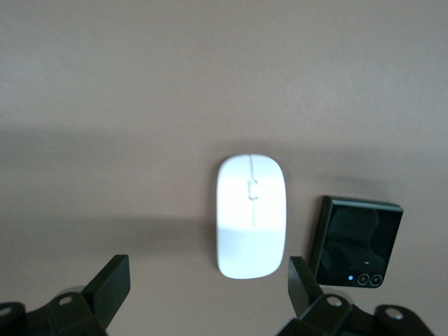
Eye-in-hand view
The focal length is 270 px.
<question>Which way should the wrist camera pan, left or right, to push the phone out of the image soonest?</question>
<answer>left</answer>
<question>If the mouse were turned to face away from the phone, which way would it face in the image, right or left?</question>
<answer>left</answer>
